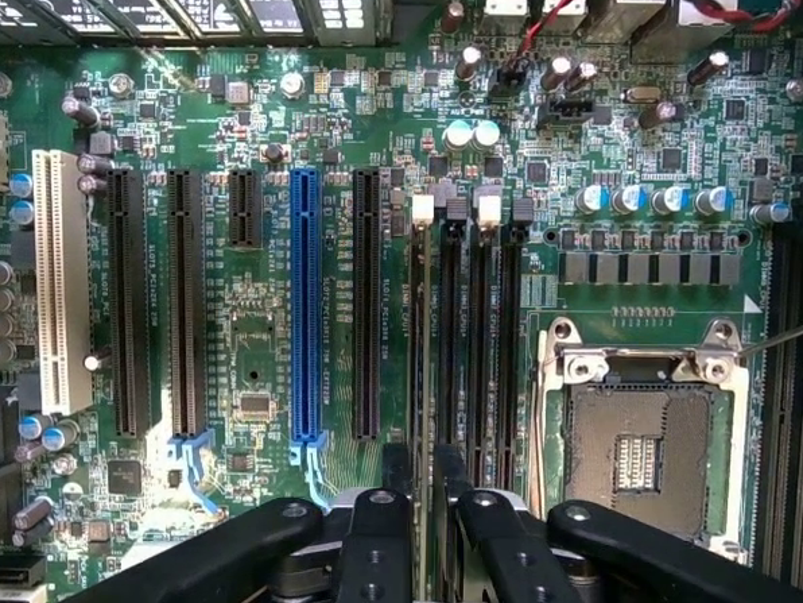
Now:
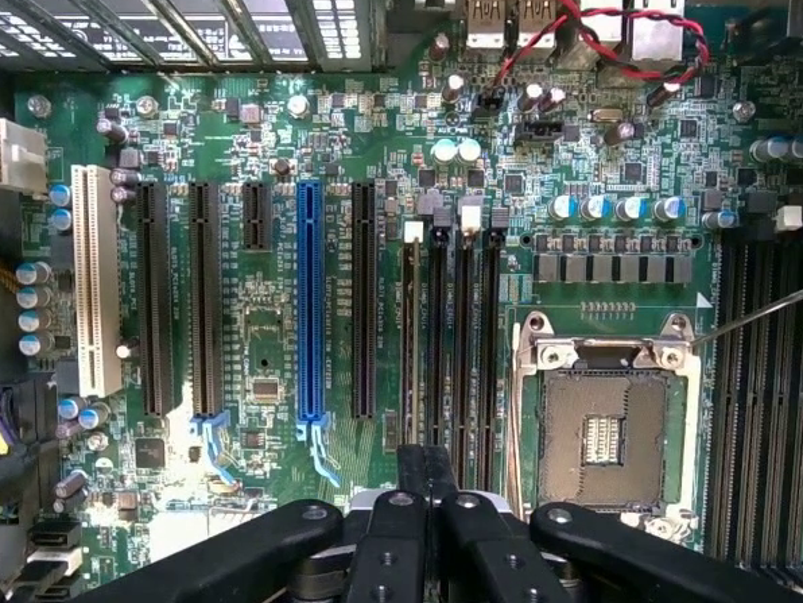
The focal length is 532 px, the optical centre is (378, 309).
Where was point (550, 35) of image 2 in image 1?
[580, 0]
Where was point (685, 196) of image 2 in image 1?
[730, 186]
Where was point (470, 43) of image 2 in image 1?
[489, 10]
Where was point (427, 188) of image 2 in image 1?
[439, 177]
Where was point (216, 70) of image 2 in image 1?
[199, 44]
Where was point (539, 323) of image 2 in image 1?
[565, 330]
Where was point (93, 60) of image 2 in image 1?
[59, 31]
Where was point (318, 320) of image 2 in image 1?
[315, 327]
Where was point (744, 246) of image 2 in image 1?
[799, 242]
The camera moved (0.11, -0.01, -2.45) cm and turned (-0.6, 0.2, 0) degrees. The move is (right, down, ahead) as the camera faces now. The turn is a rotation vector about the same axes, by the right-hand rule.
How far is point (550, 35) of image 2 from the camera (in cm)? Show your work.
In image 1: (580, 0)
Lens distortion: small
Corrected for the turn = (580, 0) rotated by (0.6, -0.2, 0) degrees = (579, -7)
Parallax in y = -7 - 35 = -42 px
Pixels from centre = -7 - 309 = -316 px
Depth = (focal length · move down - pixels from centre · move ahead) / parallax = (532 · (-0.01) - (-316) · (-2.45)) / (-42) = (-5.32 - 774.2) / (-42) = -779.52 / (-42) = 18.6 cm
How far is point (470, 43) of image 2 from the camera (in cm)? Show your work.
In image 1: (489, 10)
Lens distortion: small
Corrected for the turn = (489, 10) rotated by (0.6, -0.2, 0) degrees = (488, 3)
Parallax in y = 3 - 43 = -40 px
Pixels from centre = 3 - 309 = -306 px
Depth = (focal length · move down - pixels from centre · move ahead) / parallax = (532 · (-0.01) - (-306) · (-2.45)) / (-40) = (-5.32 - 749.7) / (-40) = -755.02 / (-40) = 18.9 cm
